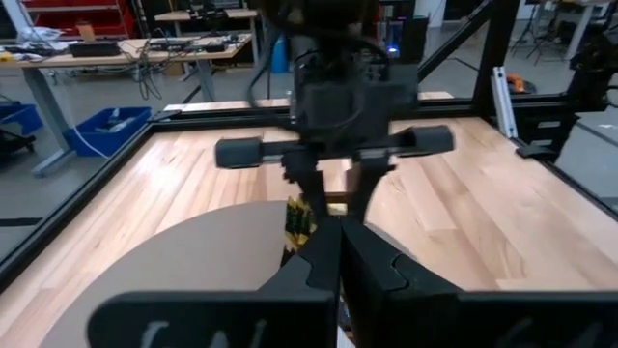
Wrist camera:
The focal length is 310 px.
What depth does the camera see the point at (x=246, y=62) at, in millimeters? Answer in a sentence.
The distance between the lens and the point at (x=246, y=62) is 3626 millimeters.
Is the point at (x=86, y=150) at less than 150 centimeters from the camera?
Nope.
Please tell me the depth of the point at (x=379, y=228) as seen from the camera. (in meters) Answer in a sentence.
The depth of the point at (x=379, y=228) is 0.39 meters.
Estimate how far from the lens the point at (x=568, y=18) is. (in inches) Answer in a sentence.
From where the picture was taken, the point at (x=568, y=18) is about 154 inches away.
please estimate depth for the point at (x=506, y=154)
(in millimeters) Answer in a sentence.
Seen from the camera, the point at (x=506, y=154) lies at a depth of 541 millimeters.
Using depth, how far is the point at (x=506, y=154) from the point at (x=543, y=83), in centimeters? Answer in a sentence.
Measured point to point, the point at (x=506, y=154) and the point at (x=543, y=83) are 311 centimeters apart.
